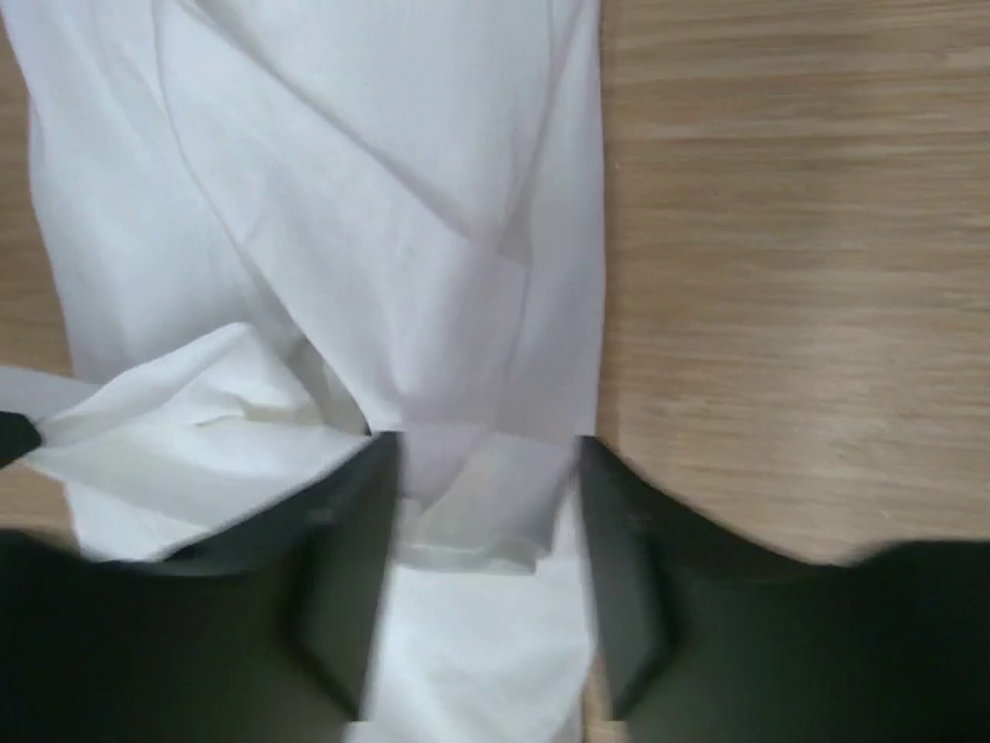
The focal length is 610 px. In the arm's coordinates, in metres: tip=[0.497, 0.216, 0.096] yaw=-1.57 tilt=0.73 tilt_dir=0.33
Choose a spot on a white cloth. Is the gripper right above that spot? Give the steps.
White cloth: at (320, 212)
Going straight down, the gripper lands at: (534, 394)
Offset right in the picture ≈ -0.073 m
Offset up in the picture ≈ 0.059 m
Picture right, in the arm's axes = (cos(yaw), sin(yaw)) = (cos(-1.57), sin(-1.57)) = (0.001, -1.000)
Picture up, in the arm's axes = (-sin(yaw), cos(yaw)) = (1.000, 0.001)
Move = offset right × picture right + offset up × picture up = -0.073 × (0.001, -1.000) + 0.059 × (1.000, 0.001) = (0.059, 0.073) m
Goal = tip + move = (0.497, 0.216) + (0.059, 0.073) = (0.556, 0.289) m
Distance to move = √(0.059² + 0.073²) = 0.094 m
Lined up (within 0.02 m)? 0.094 ≥ 0.02, so no
